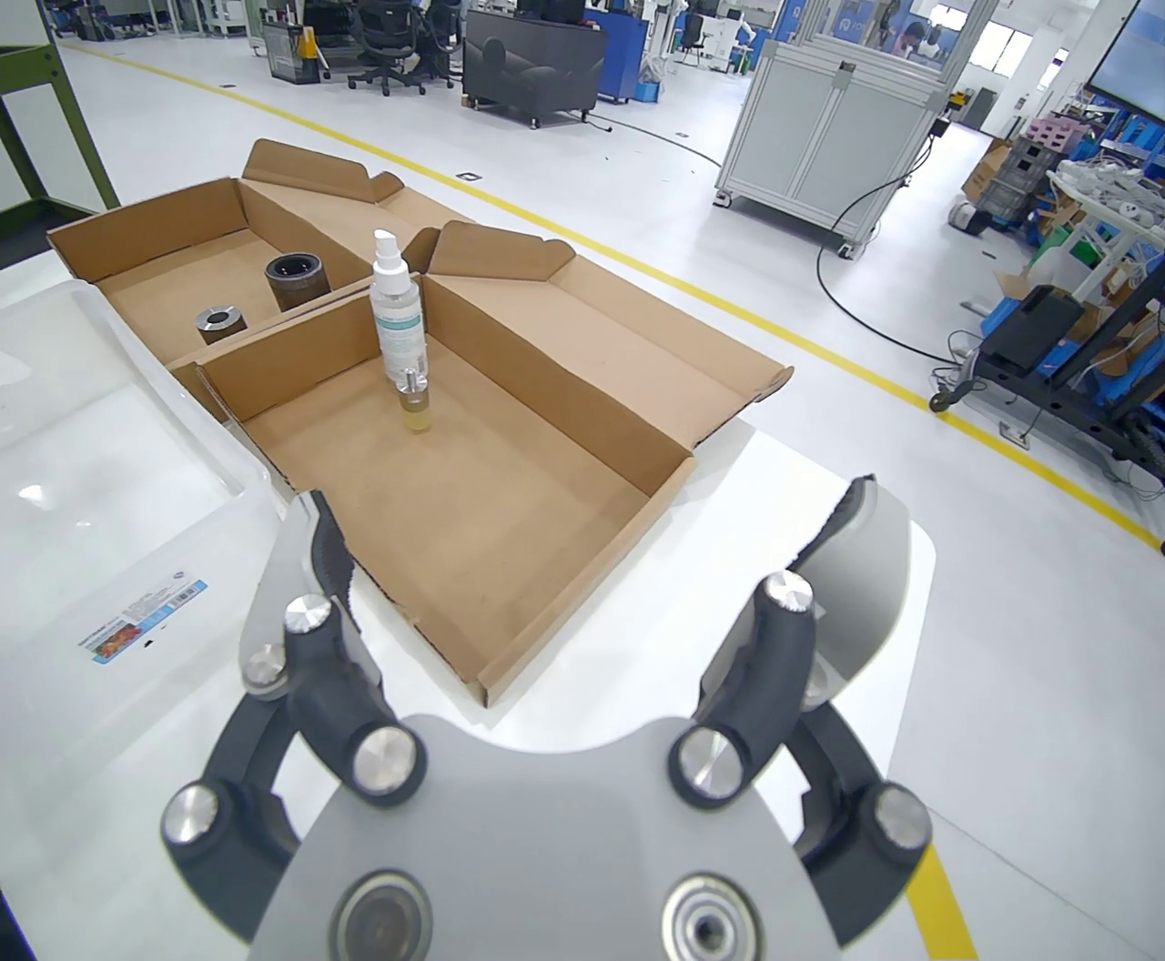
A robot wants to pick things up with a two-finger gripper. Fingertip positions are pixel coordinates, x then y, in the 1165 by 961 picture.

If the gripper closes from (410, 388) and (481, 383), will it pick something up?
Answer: No

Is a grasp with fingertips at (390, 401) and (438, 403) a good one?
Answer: Yes

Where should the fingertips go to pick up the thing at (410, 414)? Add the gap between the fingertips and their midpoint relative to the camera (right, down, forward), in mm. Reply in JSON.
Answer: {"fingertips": [[375, 403], [452, 401]], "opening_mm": 64, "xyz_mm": [-133, -53, 377]}

